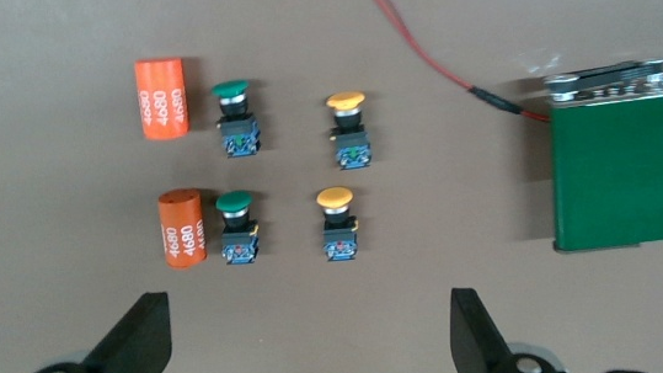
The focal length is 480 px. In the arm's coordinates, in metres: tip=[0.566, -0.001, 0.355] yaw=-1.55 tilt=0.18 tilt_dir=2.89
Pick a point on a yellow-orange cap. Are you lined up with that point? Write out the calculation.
Yellow-orange cap: pixel (348, 100)
Spot straight below the gripper: (348, 96)
Offset right in the picture ≈ 0.000 m
Offset up in the picture ≈ -0.003 m
Picture right, in the arm's axes = (cos(yaw), sin(yaw)) = (cos(-1.55), sin(-1.55)) = (0.021, -1.000)
Picture up, in the arm's axes = (-sin(yaw), cos(yaw)) = (1.000, 0.021)
Move = offset right × picture right + offset up × picture up = 0.000 × (0.021, -1.000) + (-0.003) × (1.000, 0.021) = (-0.003, 0.000) m
Target = tip + move = (0.566, -0.001) + (-0.003, 0.000) = (0.563, -0.001) m
Length of the move = √((-0.003)² + 0.000²) = 0.003 m
Lined up (within 0.02 m)? 0.003 < 0.02, so yes
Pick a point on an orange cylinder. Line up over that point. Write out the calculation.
Orange cylinder: pixel (160, 75)
Spot straight below the gripper: (348, 96)
Offset right in the picture ≈ -0.190 m
Offset up in the picture ≈ 0.028 m
Picture right, in the arm's axes = (cos(yaw), sin(yaw)) = (cos(-1.55), sin(-1.55)) = (0.021, -1.000)
Picture up, in the arm's axes = (-sin(yaw), cos(yaw)) = (1.000, 0.021)
Move = offset right × picture right + offset up × picture up = -0.190 × (0.021, -1.000) + 0.028 × (1.000, 0.021) = (0.024, 0.191) m
Target = tip + move = (0.566, -0.001) + (0.024, 0.191) = (0.590, 0.190) m
Length of the move = √(0.024² + 0.191²) = 0.193 m
Lined up before moving (within 0.02 m)? 0.193 ≥ 0.02, so no
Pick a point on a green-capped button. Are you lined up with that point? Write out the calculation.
Green-capped button: pixel (231, 202)
Spot straight below the gripper: (348, 96)
Offset right in the picture ≈ -0.132 m
Offset up in the picture ≈ -0.117 m
Picture right, in the arm's axes = (cos(yaw), sin(yaw)) = (cos(-1.55), sin(-1.55)) = (0.021, -1.000)
Picture up, in the arm's axes = (-sin(yaw), cos(yaw)) = (1.000, 0.021)
Move = offset right × picture right + offset up × picture up = -0.132 × (0.021, -1.000) + (-0.117) × (1.000, 0.021) = (-0.120, 0.130) m
Target = tip + move = (0.566, -0.001) + (-0.120, 0.130) = (0.446, 0.129) m
Length of the move = √((-0.120)² + 0.130²) = 0.177 m
Lined up (within 0.02 m)? 0.177 ≥ 0.02, so no
